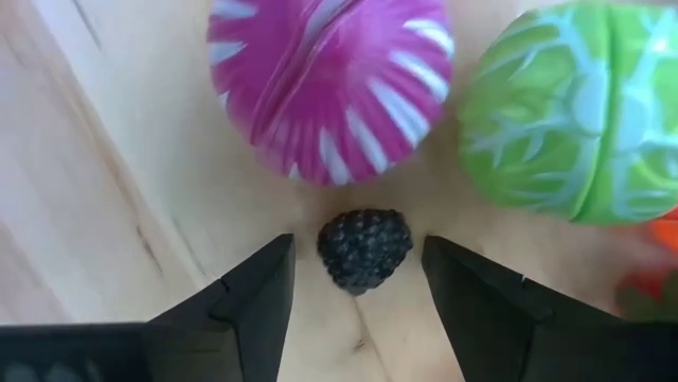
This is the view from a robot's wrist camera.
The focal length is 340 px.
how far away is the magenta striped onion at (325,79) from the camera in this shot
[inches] 2.3 inches
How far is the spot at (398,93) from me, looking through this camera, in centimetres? 6.4 centimetres
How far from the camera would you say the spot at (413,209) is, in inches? 4.1 inches
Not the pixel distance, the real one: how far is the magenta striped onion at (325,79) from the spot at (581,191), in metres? 0.055 metres
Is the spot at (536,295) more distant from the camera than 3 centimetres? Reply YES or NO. YES
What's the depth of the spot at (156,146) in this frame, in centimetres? 10.1 centimetres
